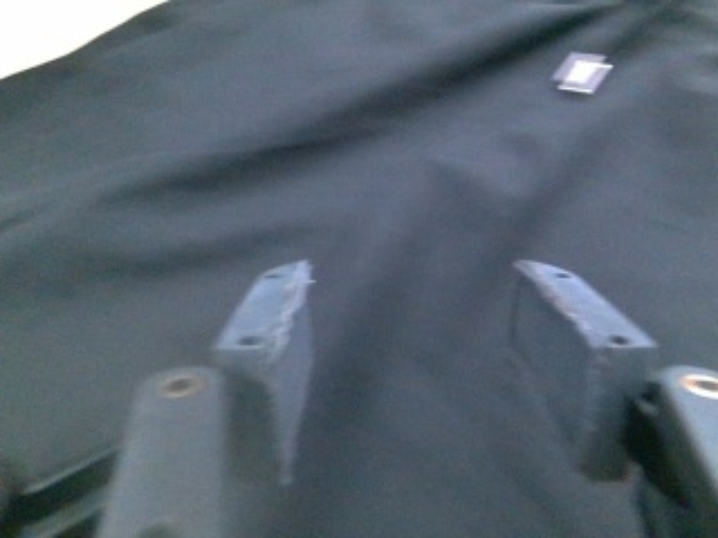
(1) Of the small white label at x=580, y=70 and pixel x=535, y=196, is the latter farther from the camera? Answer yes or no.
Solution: No
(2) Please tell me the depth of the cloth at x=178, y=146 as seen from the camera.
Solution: About 24.3 centimetres
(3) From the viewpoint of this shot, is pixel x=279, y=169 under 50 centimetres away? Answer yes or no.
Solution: Yes
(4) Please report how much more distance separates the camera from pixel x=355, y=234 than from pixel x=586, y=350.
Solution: About 14.3 centimetres
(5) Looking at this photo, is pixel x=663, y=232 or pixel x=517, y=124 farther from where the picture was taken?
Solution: Pixel x=517, y=124
